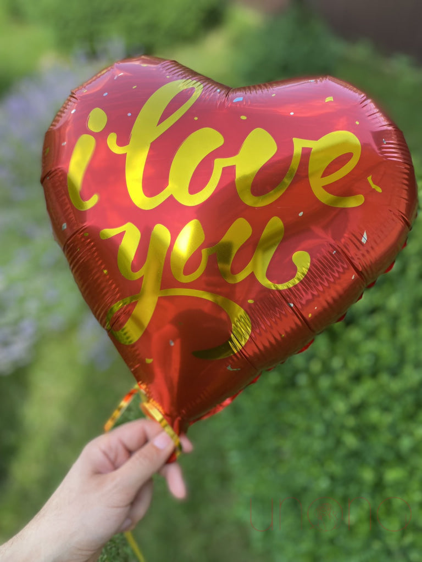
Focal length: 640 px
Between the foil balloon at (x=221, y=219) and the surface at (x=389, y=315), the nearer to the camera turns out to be the foil balloon at (x=221, y=219).
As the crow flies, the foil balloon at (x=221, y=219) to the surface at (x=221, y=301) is 8.0 centimeters.
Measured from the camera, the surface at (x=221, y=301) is 63.5 centimeters away.
